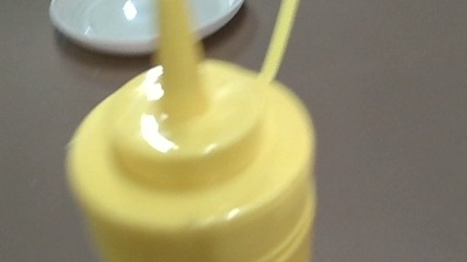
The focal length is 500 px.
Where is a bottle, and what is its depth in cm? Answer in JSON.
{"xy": [207, 247], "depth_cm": 11.3}
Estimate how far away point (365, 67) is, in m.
0.42
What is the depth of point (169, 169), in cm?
11.0
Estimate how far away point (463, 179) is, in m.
0.32
